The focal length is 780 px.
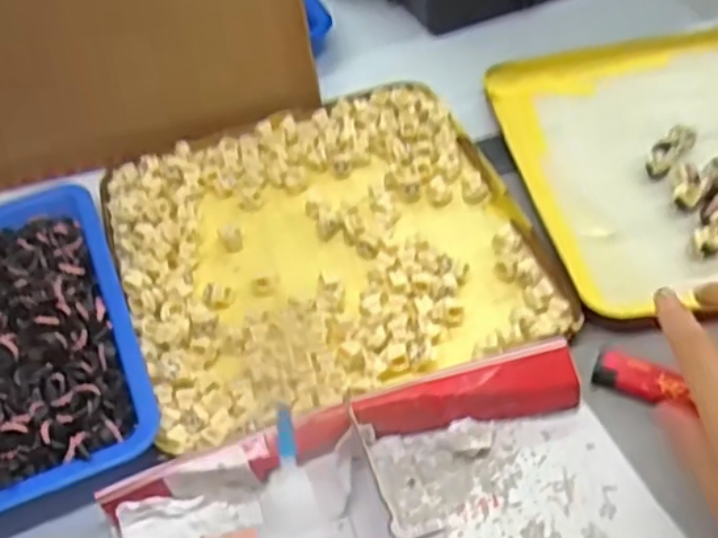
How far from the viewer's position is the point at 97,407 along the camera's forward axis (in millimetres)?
391

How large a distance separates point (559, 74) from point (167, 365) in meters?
0.353

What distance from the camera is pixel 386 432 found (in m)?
0.386

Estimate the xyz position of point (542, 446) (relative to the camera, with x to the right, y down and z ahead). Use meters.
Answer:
(0.090, 0.087, 0.387)

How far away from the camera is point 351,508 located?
36.4cm

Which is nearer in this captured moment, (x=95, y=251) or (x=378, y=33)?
(x=95, y=251)

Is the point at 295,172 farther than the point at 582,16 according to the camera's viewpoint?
No

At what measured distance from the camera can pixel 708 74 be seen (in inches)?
22.00

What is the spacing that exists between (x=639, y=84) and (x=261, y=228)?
0.943 feet

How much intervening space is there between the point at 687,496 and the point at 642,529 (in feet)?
0.085

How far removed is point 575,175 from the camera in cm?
51.2

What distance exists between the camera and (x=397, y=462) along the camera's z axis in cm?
38.1

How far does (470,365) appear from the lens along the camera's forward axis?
396 millimetres

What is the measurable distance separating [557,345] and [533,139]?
0.590ft

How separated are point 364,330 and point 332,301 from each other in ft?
0.089

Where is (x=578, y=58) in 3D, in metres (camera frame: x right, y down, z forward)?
(0.162, -0.156, 0.588)

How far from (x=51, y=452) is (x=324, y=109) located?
0.294 metres

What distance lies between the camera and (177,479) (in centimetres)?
36.1

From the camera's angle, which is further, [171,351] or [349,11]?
[349,11]

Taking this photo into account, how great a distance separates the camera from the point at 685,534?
13.77 inches

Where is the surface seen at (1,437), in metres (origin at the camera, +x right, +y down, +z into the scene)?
(-0.174, 0.082, 0.373)

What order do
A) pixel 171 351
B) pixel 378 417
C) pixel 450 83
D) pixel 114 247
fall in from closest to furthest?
pixel 378 417
pixel 171 351
pixel 114 247
pixel 450 83

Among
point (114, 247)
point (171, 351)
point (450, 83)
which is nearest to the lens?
point (171, 351)
